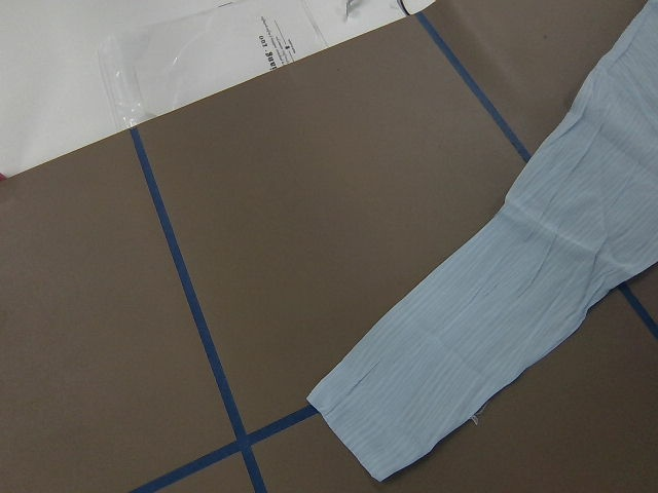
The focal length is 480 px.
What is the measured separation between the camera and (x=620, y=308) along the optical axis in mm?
470

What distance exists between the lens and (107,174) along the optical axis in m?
0.569

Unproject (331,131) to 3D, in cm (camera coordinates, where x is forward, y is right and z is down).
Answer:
(57.1, 0.2, -14.0)

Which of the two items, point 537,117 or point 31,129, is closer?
point 537,117

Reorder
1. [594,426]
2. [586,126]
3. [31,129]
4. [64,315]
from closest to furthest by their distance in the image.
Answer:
[594,426] → [64,315] → [586,126] → [31,129]

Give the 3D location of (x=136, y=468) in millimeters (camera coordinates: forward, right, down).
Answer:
(444, -180, 204)

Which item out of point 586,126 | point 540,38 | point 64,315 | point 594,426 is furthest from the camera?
point 540,38

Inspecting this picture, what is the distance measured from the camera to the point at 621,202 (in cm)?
51.0

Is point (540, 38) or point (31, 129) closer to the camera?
point (540, 38)

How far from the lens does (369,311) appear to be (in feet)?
1.595

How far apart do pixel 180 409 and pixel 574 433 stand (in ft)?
1.201

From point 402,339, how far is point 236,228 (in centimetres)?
21.6

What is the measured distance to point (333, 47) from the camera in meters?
0.621

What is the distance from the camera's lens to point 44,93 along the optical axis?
75.9cm

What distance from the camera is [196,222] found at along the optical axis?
537 mm

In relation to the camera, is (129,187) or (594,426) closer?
(594,426)

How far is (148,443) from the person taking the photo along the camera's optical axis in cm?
45.2

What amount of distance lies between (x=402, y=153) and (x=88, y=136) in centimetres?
48.1

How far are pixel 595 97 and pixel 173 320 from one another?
0.543 metres

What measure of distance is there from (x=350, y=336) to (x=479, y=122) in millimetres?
296

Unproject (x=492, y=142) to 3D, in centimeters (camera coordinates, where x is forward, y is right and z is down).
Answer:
(55.1, 18.8, -12.4)

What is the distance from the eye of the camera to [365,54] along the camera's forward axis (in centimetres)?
61.3

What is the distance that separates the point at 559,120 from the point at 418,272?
25.4 centimetres
